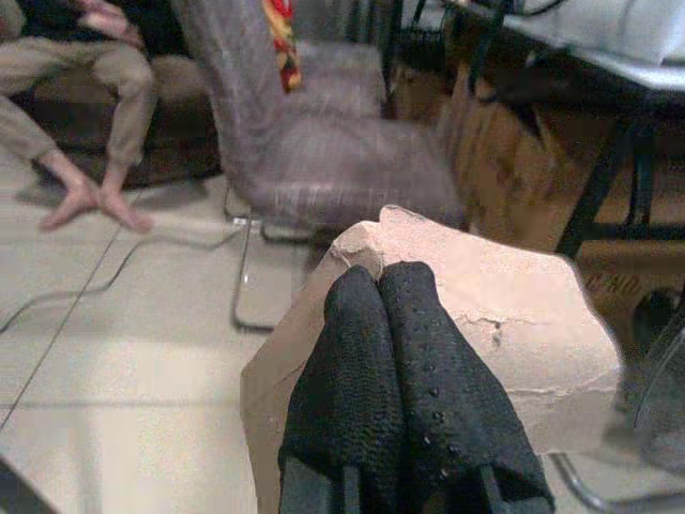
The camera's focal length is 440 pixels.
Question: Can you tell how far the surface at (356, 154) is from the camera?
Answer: 89.5 centimeters.

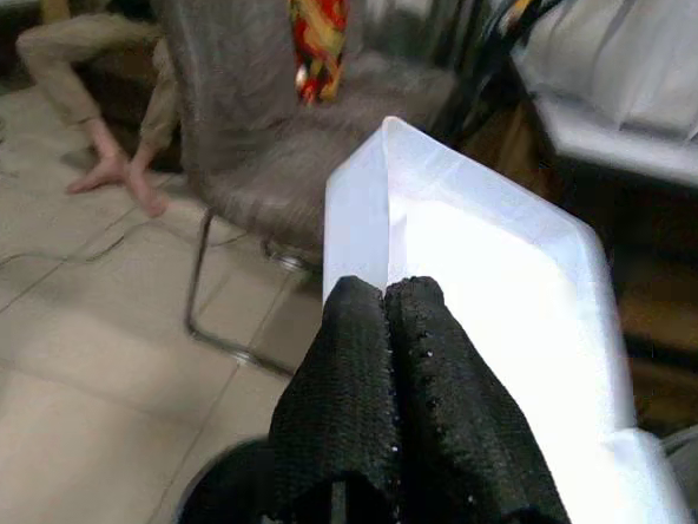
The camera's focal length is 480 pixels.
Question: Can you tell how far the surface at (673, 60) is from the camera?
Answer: 43.7 centimeters.

